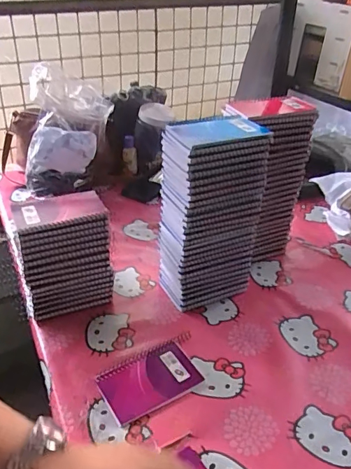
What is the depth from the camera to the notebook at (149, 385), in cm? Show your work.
Opposite edges: (95, 383), (189, 336)
Physical size parallel to the image plane ≈ 14.4 cm
Size in pixels = sqrt((189 - 95)^2 + (383 - 336)^2) = 105 px
Focal length ≈ 430 px
Distance from the camera = focal length * physical size / size in pixels = 430 * 14.4 / 105 = 59.0 cm
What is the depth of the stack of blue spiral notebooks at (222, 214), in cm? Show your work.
Opposite edges: (218, 117), (210, 304)
Physical size parallel to the image plane ≈ 30.0 cm
Size in pixels = sqrt((218 - 210)^2 + (304 - 117)^2) = 187 px
Distance from the camera = focal length * physical size / size in pixels = 430 * 30.0 / 187 = 69.0 cm
